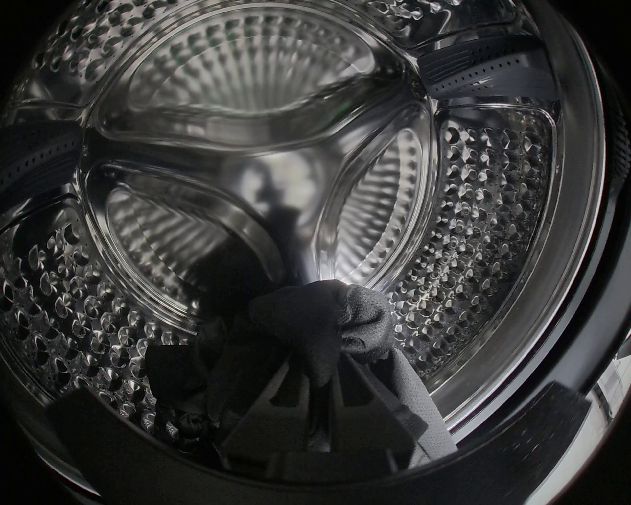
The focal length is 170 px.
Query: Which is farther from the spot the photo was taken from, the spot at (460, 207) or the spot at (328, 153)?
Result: the spot at (460, 207)
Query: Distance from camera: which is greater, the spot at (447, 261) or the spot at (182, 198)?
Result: the spot at (447, 261)
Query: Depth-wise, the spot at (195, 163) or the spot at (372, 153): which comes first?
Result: the spot at (195, 163)
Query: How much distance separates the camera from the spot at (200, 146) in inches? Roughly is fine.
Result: roughly 5 in
